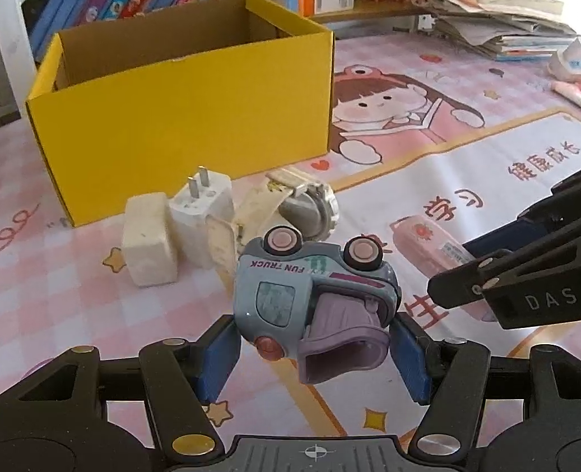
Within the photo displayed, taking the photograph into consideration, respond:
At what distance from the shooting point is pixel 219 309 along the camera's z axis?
10.31 inches

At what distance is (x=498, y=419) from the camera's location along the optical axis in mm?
194

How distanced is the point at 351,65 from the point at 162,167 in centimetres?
35.1

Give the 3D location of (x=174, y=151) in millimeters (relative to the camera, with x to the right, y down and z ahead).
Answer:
(-91, -65, 315)

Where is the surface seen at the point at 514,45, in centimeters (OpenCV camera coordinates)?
(37.2, -31.8, 57.6)

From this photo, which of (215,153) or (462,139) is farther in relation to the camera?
(462,139)

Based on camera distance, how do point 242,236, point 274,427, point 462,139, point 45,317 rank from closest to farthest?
point 274,427 → point 242,236 → point 45,317 → point 462,139

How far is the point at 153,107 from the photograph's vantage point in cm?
28.3

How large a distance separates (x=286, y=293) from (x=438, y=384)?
5.9cm

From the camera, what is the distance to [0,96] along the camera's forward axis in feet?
1.663

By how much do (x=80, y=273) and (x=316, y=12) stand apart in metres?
0.557

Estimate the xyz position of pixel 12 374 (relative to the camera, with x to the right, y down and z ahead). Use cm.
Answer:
(-18.4, 9.2, 22.1)

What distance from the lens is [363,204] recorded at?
0.333 meters

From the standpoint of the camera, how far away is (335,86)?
499mm

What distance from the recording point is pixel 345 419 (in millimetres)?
208

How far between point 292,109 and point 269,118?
2.1cm

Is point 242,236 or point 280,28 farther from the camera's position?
point 280,28

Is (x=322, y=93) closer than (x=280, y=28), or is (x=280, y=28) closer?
(x=322, y=93)

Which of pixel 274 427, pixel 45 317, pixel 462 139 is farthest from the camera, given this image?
pixel 462 139

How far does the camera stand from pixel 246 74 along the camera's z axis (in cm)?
29.6

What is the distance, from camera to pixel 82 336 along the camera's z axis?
246mm

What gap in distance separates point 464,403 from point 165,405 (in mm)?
58

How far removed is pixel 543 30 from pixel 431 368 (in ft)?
2.395
